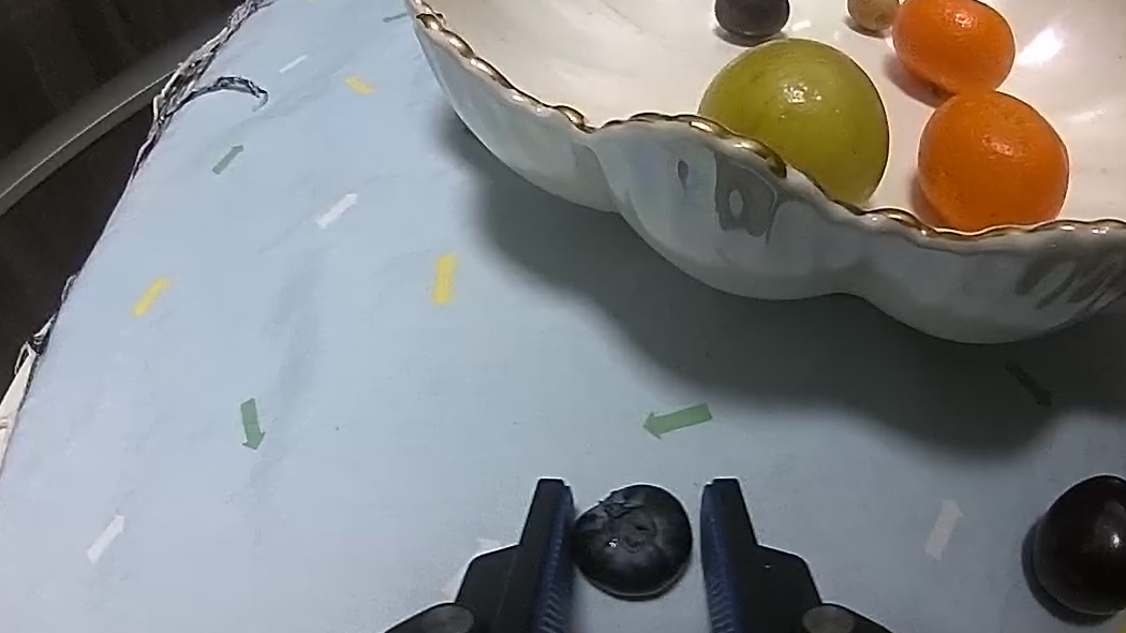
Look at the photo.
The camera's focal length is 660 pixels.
(1) Which way, rightward or leftward in the camera's view, must the dark plum be slid to knock into the blueberry?
Options: rightward | leftward
Solution: leftward
(2) If the dark plum were moved halfway toward the green fruit @ (795, 118), would it then be right of the green fruit @ (795, 118) in the camera's view?
Options: yes | no
Solution: yes
(3) With scissors working up from the picture's bottom, which of the dark plum or the green fruit @ (795, 118) do they reach first?
Options: the green fruit | the dark plum
Solution: the dark plum
